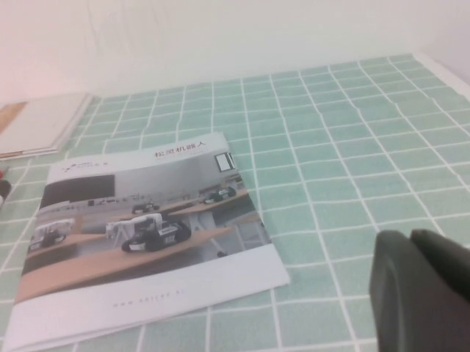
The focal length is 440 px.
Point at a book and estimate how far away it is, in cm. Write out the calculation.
Location: (149, 235)
Endpoints: (25, 262), (251, 203)
Span in the image = sqrt((251 - 25)^2 + (262 - 203)^2) = 234 px
Actual span ≈ 20.8 cm
Depth = focal length * actual span / span in the image = 440 * 20.8 / 234 = 39.1 cm
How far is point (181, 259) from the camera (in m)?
0.369
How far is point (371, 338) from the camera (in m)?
0.283
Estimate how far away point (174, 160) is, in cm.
52.3
